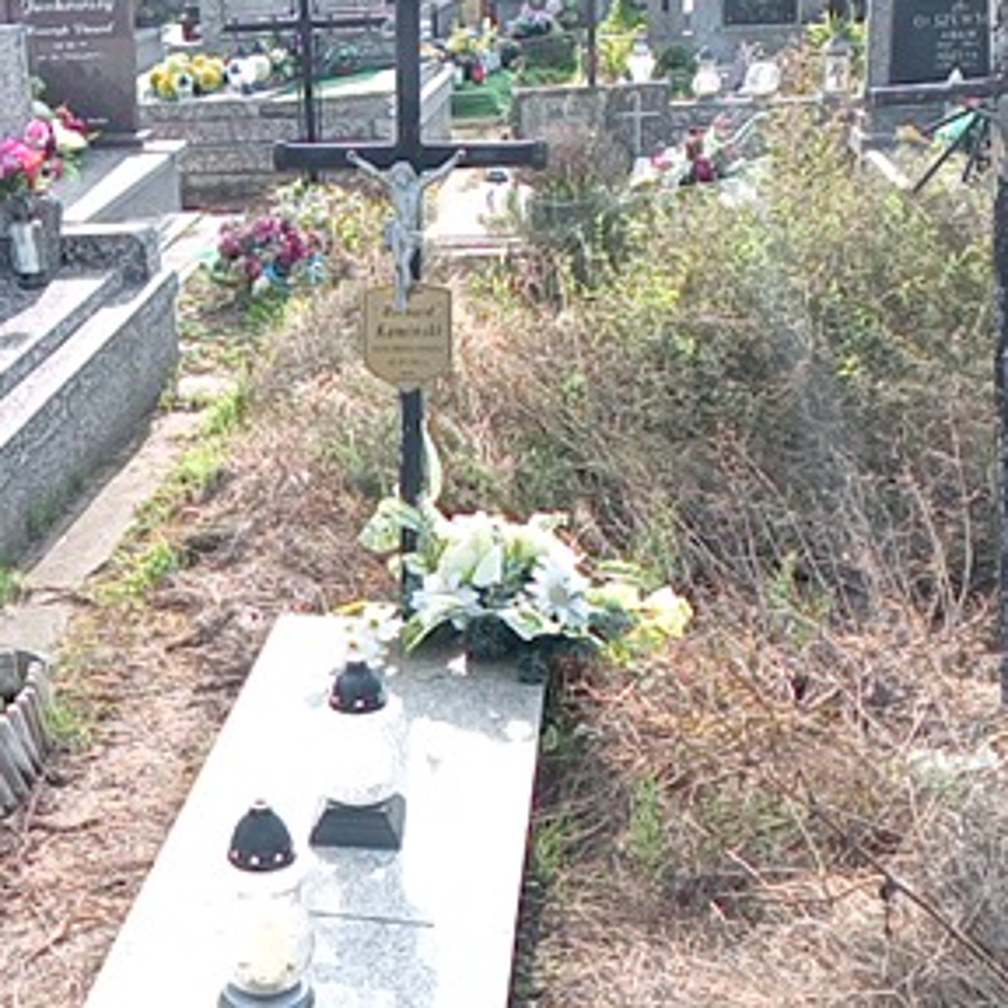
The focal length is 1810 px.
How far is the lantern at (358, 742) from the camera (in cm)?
295.3
